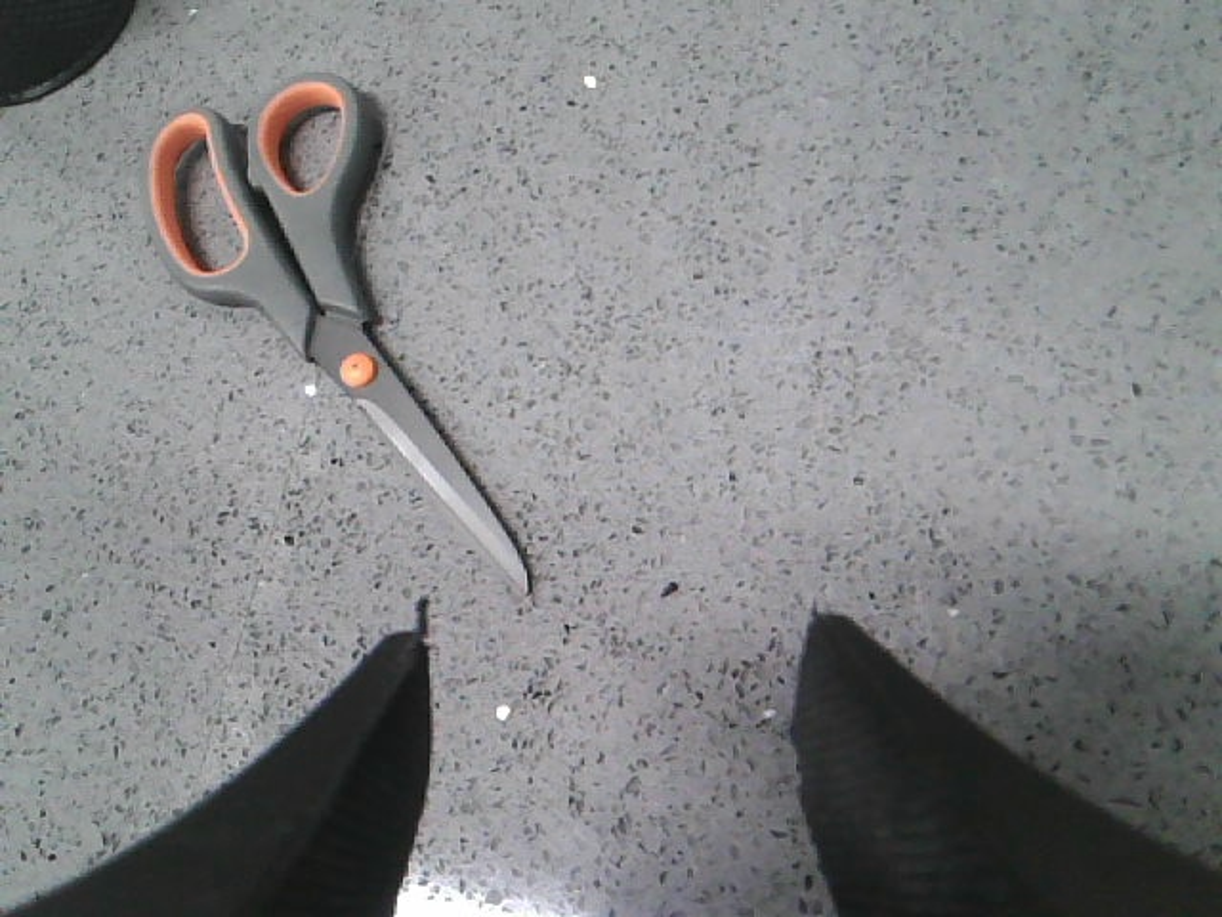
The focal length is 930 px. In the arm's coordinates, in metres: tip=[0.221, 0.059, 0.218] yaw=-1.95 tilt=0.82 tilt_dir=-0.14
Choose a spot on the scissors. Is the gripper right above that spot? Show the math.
Scissors: at (294, 266)
Where the gripper would land: (742, 768)
Offset right in the image ≈ -0.120 m
Offset up in the image ≈ 0.148 m
Image right, in the arm's axes = (cos(yaw), sin(yaw)) = (cos(-1.95), sin(-1.95)) = (-0.370, -0.929)
Image up, in the arm's axes = (-sin(yaw), cos(yaw)) = (0.929, -0.370)
Move = offset right × image right + offset up × image up = -0.120 × (-0.370, -0.929) + 0.148 × (0.929, -0.370) = (0.182, 0.057) m
Target = tip + move = (0.221, 0.059) + (0.182, 0.057) = (0.403, 0.116) m
Length of the move = √(0.182² + 0.057²) = 0.191 m
Lined up (within 0.02 m)? 0.191 ≥ 0.02, so no
